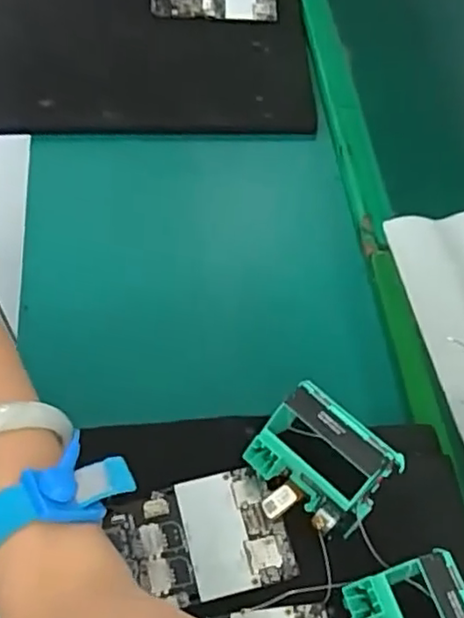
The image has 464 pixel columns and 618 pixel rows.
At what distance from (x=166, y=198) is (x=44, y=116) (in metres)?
0.127

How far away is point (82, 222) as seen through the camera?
664 mm

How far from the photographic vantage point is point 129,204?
25.49 inches

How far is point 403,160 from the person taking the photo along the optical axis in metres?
0.994

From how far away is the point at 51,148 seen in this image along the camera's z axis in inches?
23.86

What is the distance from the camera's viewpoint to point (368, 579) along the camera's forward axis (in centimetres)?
28.8

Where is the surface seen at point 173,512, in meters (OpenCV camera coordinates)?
(-0.032, 0.114, 0.343)

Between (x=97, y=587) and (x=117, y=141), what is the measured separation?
443 millimetres

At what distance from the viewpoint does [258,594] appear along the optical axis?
1.037 ft

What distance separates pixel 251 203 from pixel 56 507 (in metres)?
0.434

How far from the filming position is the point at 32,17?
2.153 feet

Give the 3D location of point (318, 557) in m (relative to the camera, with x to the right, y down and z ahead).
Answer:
(0.046, 0.132, 0.324)

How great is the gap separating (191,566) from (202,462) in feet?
0.196

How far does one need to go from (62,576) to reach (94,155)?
1.451ft

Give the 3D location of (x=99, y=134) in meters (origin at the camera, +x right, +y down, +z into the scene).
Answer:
(-0.116, -0.148, 0.600)

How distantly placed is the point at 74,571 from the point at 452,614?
0.166m

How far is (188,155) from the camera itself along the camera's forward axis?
24.05 inches

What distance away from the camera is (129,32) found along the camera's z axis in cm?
66.8
